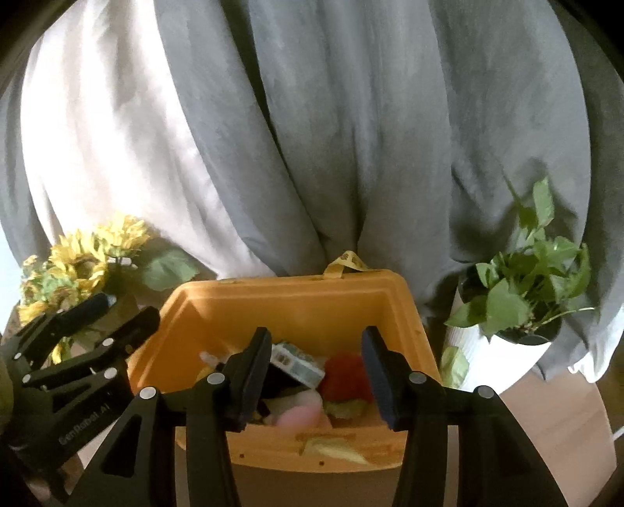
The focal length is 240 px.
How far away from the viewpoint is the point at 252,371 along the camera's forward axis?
0.083 metres

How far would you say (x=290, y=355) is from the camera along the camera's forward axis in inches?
10.53

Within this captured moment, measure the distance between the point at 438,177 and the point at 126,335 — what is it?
11.22 inches

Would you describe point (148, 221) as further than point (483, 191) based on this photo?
Yes

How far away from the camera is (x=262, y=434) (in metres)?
0.132

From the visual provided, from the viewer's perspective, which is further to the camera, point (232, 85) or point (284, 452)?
point (232, 85)

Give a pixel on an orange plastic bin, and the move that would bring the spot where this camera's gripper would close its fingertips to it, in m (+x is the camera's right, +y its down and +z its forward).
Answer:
(296, 304), offset (-0.024, 0.008, 0.159)

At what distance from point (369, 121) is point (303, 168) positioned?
112 millimetres

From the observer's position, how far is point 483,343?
0.174 meters

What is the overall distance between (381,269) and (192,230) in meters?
0.266

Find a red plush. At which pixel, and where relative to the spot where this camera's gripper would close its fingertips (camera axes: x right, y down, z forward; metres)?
[345,374], offset (0.033, 0.086, 0.127)

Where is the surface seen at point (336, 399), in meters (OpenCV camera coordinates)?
(0.024, 0.147, 0.241)

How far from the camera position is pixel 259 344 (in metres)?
0.098

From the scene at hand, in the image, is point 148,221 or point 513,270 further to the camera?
point 148,221

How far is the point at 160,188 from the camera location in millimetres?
267

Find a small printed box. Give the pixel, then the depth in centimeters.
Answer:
(298, 363), 26.4 centimeters

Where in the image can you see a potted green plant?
[527,289]

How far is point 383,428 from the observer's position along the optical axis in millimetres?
130

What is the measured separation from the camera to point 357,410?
0.236 meters

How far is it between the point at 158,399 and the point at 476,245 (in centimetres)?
40.1

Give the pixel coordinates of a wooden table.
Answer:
(554, 421)

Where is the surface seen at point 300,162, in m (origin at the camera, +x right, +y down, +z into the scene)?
(-0.017, -0.117, 0.248)
